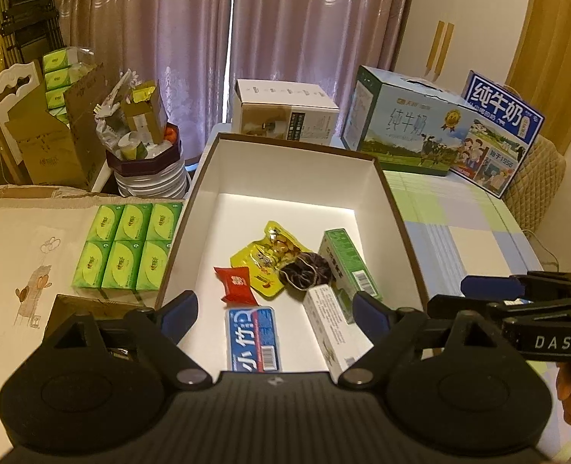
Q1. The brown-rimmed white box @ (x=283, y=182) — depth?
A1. Around 43.2cm

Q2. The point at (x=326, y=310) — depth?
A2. Around 29.6cm

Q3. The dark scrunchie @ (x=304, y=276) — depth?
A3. Around 32.3cm

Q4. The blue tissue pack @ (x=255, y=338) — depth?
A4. Around 26.7cm

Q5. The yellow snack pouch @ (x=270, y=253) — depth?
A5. Around 35.9cm

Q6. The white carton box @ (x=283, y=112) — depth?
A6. Around 44.2cm

